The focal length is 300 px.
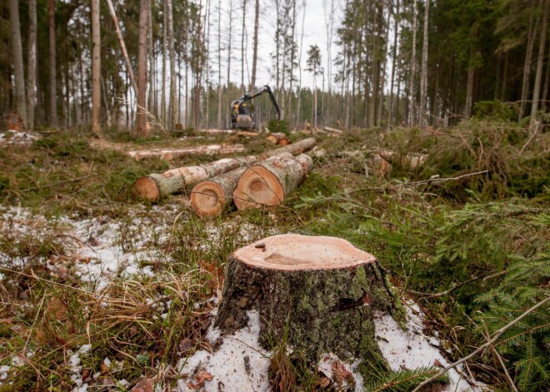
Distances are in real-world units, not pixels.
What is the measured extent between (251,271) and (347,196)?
152 centimetres

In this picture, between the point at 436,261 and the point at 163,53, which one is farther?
the point at 163,53

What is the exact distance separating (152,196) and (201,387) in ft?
11.6

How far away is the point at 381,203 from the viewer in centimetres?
329

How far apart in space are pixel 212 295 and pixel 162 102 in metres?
25.4

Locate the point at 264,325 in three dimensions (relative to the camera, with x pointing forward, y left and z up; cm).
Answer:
(155, 5, -67)

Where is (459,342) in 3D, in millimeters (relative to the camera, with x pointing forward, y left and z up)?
(1669, -1026, -815)

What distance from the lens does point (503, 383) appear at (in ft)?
4.75

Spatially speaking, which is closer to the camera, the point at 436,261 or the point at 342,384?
the point at 342,384

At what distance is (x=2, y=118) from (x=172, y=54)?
903 centimetres

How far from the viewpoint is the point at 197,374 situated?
1475 millimetres

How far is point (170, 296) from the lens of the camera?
6.81 ft

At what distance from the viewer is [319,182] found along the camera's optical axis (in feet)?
15.5

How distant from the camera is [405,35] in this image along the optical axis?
70.2 ft

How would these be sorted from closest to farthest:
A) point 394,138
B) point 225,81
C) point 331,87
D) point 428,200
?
point 428,200
point 394,138
point 225,81
point 331,87

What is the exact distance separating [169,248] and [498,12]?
2080cm

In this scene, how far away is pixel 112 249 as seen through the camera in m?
3.11

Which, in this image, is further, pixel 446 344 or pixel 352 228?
pixel 352 228

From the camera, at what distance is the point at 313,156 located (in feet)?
22.8

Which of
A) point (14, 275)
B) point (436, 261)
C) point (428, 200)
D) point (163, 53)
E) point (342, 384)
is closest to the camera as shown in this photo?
point (342, 384)

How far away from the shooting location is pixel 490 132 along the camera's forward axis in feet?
14.8

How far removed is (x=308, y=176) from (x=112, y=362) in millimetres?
3940

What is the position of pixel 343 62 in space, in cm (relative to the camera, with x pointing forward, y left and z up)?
(3569, -817, 1594)
